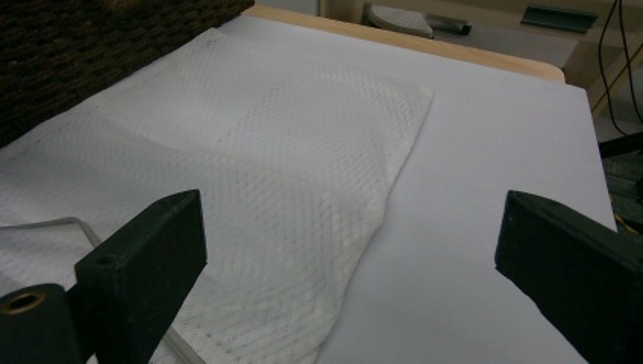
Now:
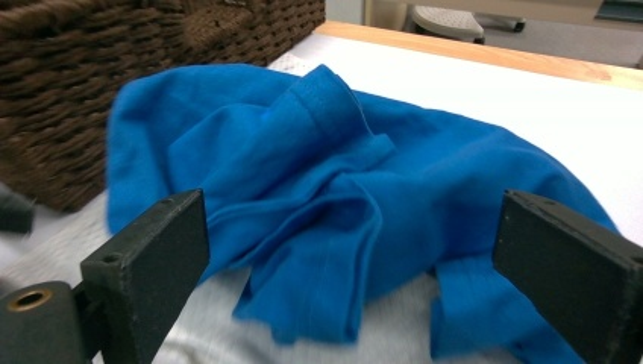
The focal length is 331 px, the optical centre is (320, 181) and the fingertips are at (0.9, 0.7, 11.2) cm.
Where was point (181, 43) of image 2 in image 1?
[100, 7]
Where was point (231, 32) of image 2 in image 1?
[153, 4]
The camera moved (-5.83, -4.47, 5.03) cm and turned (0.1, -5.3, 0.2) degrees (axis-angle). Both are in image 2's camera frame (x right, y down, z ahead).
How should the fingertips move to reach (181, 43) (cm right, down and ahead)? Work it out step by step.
Match in image 1: (100, 7)
Lens distortion: small
Without the rotation = (100, 7) rotated by (-0.1, 5.3, -0.2) degrees = (141, 18)
Parallax in x = 141 - 181 = -40 px
Pixels from centre = 141 - 320 = -179 px
Depth = (focal length · move right - pixels from centre · move ahead) / parallax = (331 · (-5.83) - (-179) · 5.03) / (-40) = (-1929.73 - (-900.37)) / (-40) = -1029.36 / (-40) = 25.7 cm
Right of the camera ≈ -11.0 cm
Down from the camera ≈ -10.9 cm
Offset = (right, down, depth) - fingertips = (-11.0, -10.9, 25.7) - (0.9, 0.7, 11.2) = (-11.9, -11.6, 14.5) cm
Between the fingers? no
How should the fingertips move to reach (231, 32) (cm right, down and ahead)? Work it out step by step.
Match in image 1: (153, 4)
Lens distortion: small
Without the rotation = (153, 4) rotated by (-0.1, 5.3, -0.2) degrees = (189, 12)
Parallax in x = 189 - 231 = -42 px
Pixels from centre = 189 - 320 = -131 px
Depth = (focal length · move right - pixels from centre · move ahead) / parallax = (331 · (-5.83) - (-131) · 5.03) / (-42) = (-1929.73 - (-658.93)) / (-42) = -1270.8 / (-42) = 30.3 cm
Right of the camera = (x - centre x) · depth / focal length = (231 - 320) · 30.3 / 331 = -8.1 cm
Down from the camera = (y - centre y) · depth / focal length = (32 - 181) · 30.3 / 331 = -13.6 cm
Offset = (right, down, depth) - fingertips = (-8.1, -13.6, 30.3) - (0.9, 0.7, 11.2) = (-9.0, -14.3, 19.1) cm
Between the fingers? no
